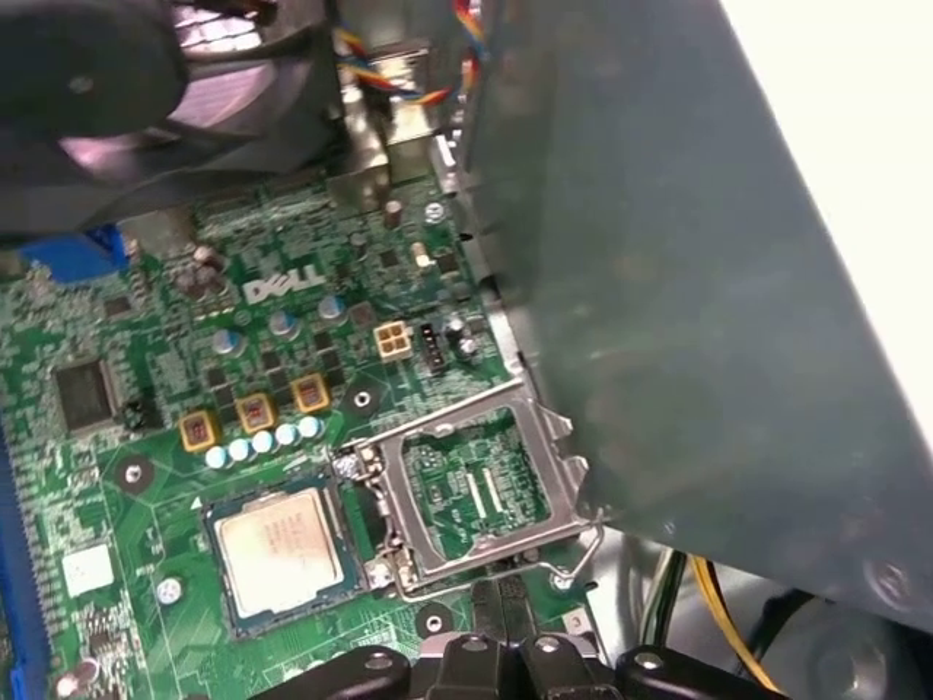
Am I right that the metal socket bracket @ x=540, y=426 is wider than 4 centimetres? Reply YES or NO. YES
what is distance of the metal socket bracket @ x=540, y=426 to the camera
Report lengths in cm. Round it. 17 centimetres
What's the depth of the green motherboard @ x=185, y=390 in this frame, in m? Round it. 0.19 metres
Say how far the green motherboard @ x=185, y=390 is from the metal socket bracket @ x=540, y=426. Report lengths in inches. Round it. 5 inches
